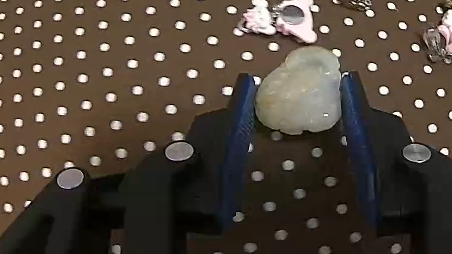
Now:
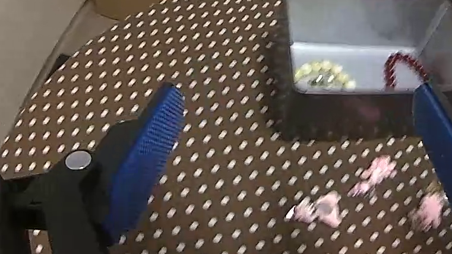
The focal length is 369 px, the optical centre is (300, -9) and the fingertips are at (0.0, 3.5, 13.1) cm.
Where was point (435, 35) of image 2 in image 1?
out of view
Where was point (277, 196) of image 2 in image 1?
[223, 2]
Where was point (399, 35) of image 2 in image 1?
out of view
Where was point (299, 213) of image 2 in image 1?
[255, 22]
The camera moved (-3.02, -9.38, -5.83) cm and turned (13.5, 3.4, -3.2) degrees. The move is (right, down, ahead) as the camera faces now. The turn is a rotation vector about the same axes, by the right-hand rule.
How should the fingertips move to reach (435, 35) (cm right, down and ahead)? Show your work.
Match in image 1: out of view, so can't triangulate
Depth: about 31.1 cm
Right of the camera: about 12.0 cm
Down from the camera: about 3.9 cm
From the fingertips = (right, down, depth) - fingertips = (12.0, 3.9, 31.1) - (0.0, 3.5, 13.1) = (12.0, 0.4, 18.0) cm
Would the fingertips close on that exact spot? no
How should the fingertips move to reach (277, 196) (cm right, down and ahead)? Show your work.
Match in image 1: (223, 2)
Lens distortion: too large to triangulate
Depth: about 21.5 cm
Right of the camera: about -1.5 cm
Down from the camera: about 13.5 cm
From the fingertips = (right, down, depth) - fingertips = (-1.5, 13.5, 21.5) - (0.0, 3.5, 13.1) = (-1.5, 10.0, 8.4) cm
Would the fingertips close on that exact spot? no
